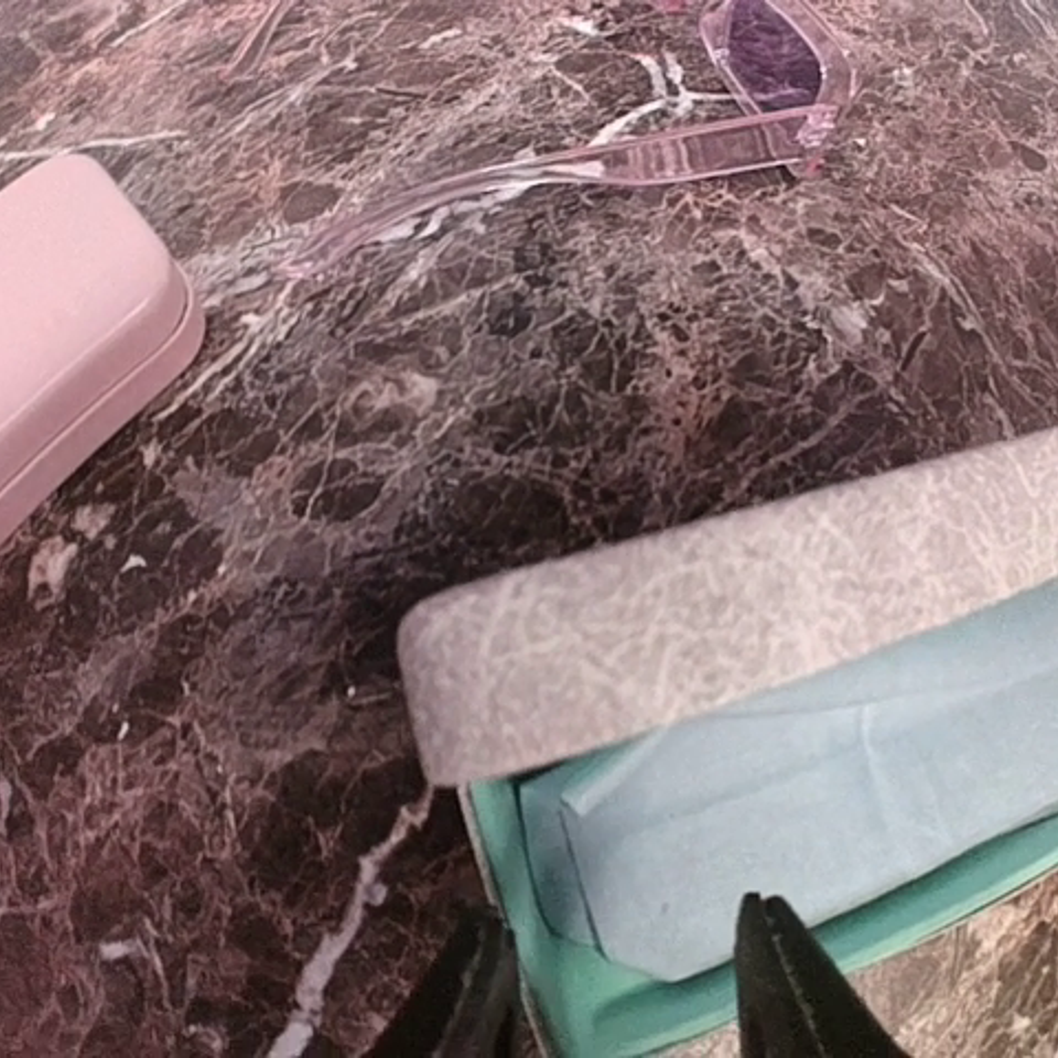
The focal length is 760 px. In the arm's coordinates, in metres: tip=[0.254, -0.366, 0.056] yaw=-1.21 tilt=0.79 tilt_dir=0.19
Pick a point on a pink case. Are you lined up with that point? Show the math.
Pink case: pixel (65, 318)
Going straight down, the gripper lands at: (593, 898)
Error right in the image ≈ -0.112 m
Error up in the image ≈ 0.104 m
Image right, in the arm's axes = (cos(yaw), sin(yaw)) = (cos(-1.21), sin(-1.21)) = (0.353, -0.936)
Image up, in the arm's axes = (-sin(yaw), cos(yaw)) = (0.936, 0.353)
Move = error right × image right + error up × image up = -0.112 × (0.353, -0.936) + 0.104 × (0.936, 0.353) = (0.058, 0.142) m
Target = tip + move = (0.254, -0.366) + (0.058, 0.142) = (0.312, -0.224) m
Length of the move = √(0.058² + 0.142²) = 0.153 m
Lined up (within 0.02 m)? 0.153 ≥ 0.02, so no
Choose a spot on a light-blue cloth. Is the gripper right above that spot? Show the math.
Light-blue cloth: pixel (847, 781)
Going straight down, the gripper lands at: (593, 898)
Error right in the image ≈ 0.051 m
Error up in the image ≈ 0.020 m
Image right, in the arm's axes = (cos(yaw), sin(yaw)) = (cos(-1.21), sin(-1.21)) = (0.353, -0.936)
Image up, in the arm's axes = (-sin(yaw), cos(yaw)) = (0.936, 0.353)
Move = error right × image right + error up × image up = 0.051 × (0.353, -0.936) + 0.020 × (0.936, 0.353) = (0.037, -0.041) m
Target = tip + move = (0.254, -0.366) + (0.037, -0.041) = (0.291, -0.407) m
Length of the move = √(0.037² + (-0.041)²) = 0.055 m
Lined up (within 0.02 m)? 0.055 ≥ 0.02, so no
